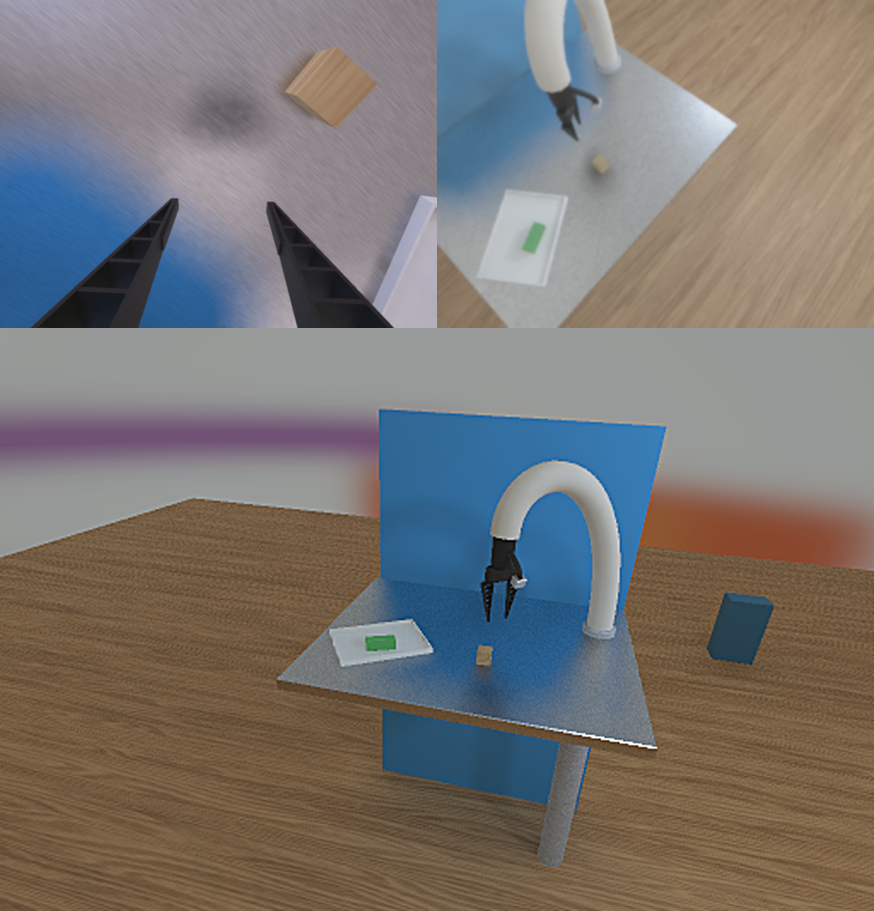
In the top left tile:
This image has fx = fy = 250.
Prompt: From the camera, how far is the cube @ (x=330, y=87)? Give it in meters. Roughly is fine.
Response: 0.15m.

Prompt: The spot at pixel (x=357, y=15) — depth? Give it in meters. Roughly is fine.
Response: 0.17m.

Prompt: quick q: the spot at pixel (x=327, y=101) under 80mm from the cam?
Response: No.

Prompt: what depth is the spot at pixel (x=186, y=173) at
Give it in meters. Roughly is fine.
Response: 0.21m.

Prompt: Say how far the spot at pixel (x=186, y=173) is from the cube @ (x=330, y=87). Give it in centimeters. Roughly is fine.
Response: 13cm.

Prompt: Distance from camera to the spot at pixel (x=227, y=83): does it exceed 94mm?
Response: Yes.

